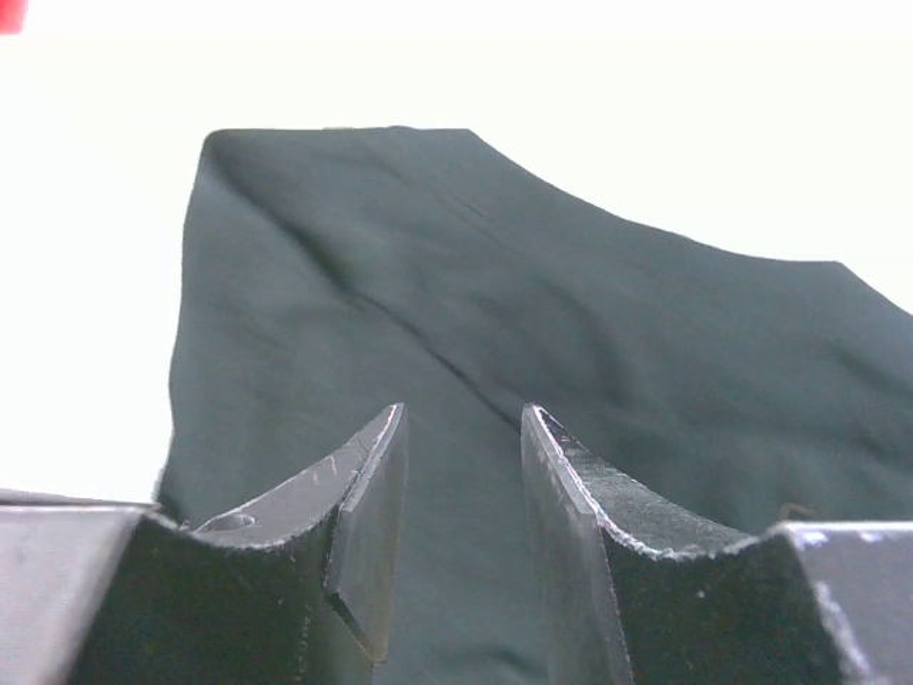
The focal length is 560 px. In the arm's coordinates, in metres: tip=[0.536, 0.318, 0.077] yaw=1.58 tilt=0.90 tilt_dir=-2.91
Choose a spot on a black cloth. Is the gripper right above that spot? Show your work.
Black cloth: pixel (373, 270)
Where the gripper would land: (502, 401)
Error right in the image ≈ -0.049 m
Error up in the image ≈ 0.047 m
Image right, in the arm's axes = (cos(yaw), sin(yaw)) = (cos(1.58), sin(1.58)) = (-0.009, 1.000)
Image up, in the arm's axes = (-sin(yaw), cos(yaw)) = (-1.000, -0.009)
Move = error right × image right + error up × image up = -0.049 × (-0.009, 1.000) + 0.047 × (-1.000, -0.009) = (-0.047, -0.049) m
Goal = tip + move = (0.536, 0.318) + (-0.047, -0.049) = (0.489, 0.269) m
Distance to move = √((-0.047)² + (-0.049)²) = 0.068 m
Lined up (within 0.02 m)? 0.068 ≥ 0.02, so no
